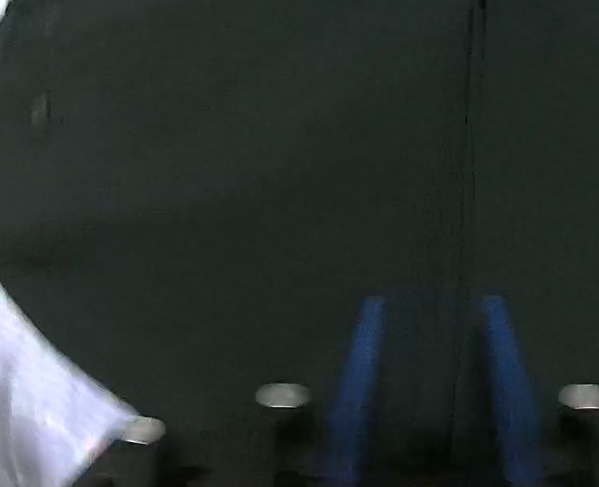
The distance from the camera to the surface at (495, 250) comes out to 153mm.
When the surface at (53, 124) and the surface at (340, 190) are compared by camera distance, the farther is the surface at (53, 124).
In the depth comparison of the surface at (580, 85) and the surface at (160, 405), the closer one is the surface at (580, 85).
